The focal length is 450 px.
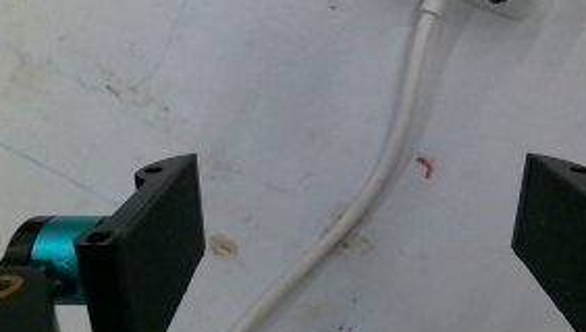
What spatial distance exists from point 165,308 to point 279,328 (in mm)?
158

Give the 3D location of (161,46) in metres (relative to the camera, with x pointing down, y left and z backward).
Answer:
(-0.065, 0.071, -0.250)

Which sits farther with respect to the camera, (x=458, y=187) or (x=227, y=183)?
(x=227, y=183)

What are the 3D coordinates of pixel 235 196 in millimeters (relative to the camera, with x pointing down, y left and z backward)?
(16, 30, -240)

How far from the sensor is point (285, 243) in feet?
0.768

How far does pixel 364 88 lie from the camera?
226 millimetres

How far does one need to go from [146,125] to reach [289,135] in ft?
0.263

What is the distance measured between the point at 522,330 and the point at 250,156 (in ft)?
0.526

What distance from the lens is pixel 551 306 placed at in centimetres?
20.6

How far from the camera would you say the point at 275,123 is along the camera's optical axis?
236 mm

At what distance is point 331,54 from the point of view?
0.754 ft

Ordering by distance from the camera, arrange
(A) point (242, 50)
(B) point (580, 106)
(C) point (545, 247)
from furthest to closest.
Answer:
(A) point (242, 50), (B) point (580, 106), (C) point (545, 247)

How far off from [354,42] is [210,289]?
14.9 centimetres

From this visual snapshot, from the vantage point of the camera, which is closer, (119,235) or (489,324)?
(119,235)

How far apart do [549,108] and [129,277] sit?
20.4 cm

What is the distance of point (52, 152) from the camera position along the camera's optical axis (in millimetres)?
264

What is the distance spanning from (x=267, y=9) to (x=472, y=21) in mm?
104

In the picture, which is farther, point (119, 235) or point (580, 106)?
point (580, 106)

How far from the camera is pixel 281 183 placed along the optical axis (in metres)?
0.235

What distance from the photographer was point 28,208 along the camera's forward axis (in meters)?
0.267

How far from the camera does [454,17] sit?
0.217 metres

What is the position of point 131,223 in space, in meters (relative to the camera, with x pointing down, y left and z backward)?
(0.010, 0.027, -0.077)

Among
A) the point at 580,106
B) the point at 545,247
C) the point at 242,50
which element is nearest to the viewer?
the point at 545,247
